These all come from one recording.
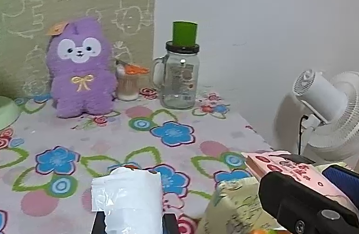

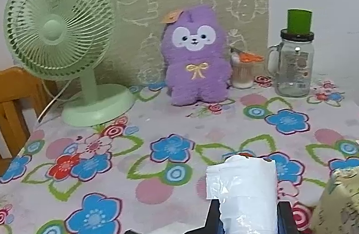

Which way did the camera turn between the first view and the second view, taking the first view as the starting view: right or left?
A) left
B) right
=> A
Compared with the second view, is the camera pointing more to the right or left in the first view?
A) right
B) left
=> A
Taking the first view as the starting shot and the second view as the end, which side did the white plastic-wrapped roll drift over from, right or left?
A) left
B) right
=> A
